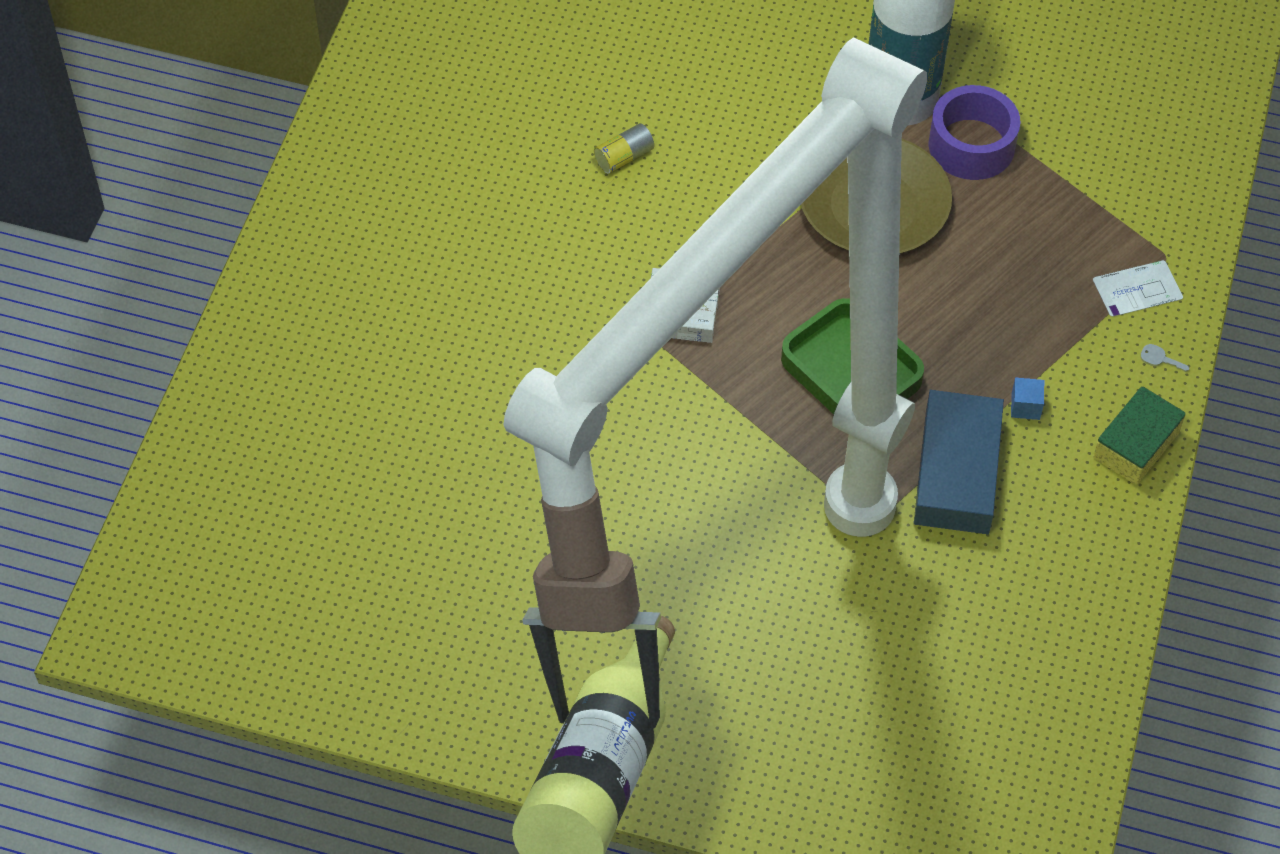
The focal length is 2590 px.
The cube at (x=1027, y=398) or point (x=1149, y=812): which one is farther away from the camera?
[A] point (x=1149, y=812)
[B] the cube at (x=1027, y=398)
A
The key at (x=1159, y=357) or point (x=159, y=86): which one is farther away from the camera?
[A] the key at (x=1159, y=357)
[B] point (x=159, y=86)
B
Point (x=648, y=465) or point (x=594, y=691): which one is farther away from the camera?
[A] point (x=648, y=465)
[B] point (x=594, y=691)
A
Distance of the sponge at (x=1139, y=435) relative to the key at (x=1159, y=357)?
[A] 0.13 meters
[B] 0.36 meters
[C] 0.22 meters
A
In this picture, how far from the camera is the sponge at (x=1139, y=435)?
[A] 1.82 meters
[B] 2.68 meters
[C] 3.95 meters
B
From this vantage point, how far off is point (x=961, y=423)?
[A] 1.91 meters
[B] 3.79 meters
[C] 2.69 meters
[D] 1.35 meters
C
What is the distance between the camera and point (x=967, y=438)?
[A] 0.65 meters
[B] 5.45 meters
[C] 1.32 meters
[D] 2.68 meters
D
